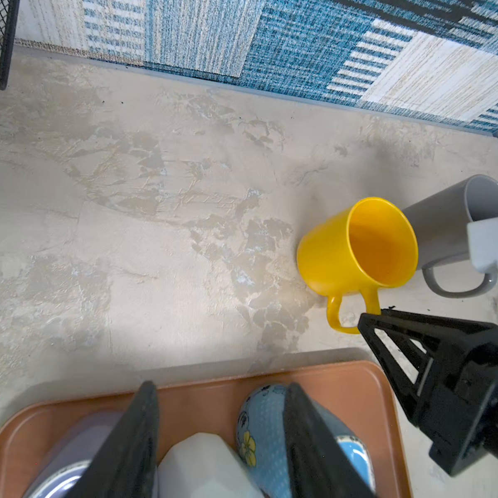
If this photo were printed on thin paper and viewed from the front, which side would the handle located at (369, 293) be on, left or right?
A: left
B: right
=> B
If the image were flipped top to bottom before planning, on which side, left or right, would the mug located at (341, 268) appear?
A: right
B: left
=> A
